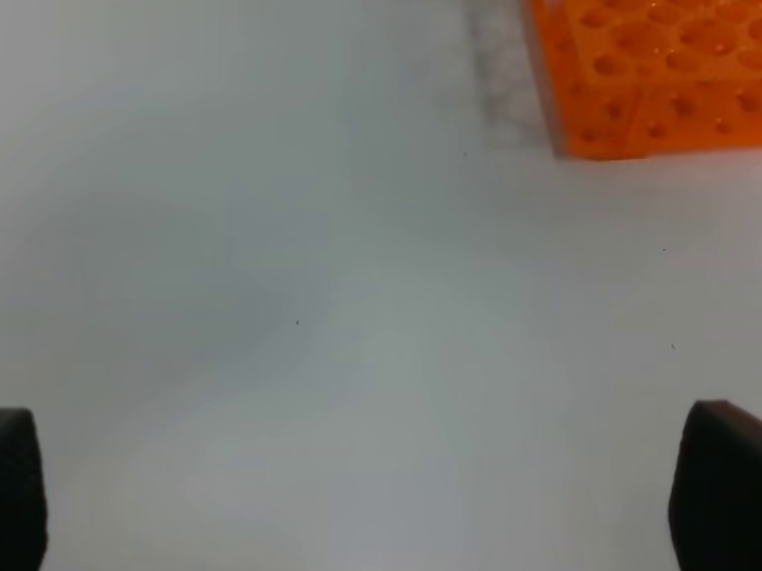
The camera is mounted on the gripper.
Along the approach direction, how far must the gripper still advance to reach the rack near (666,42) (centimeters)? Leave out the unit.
35.5
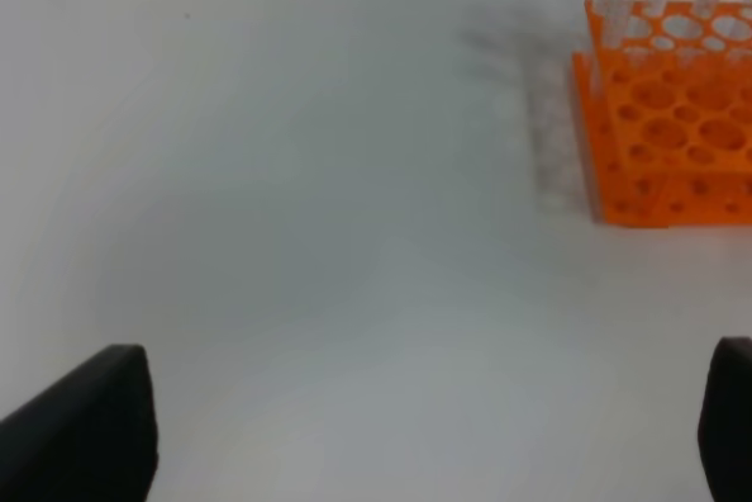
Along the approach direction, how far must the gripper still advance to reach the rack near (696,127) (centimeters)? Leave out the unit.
35.6
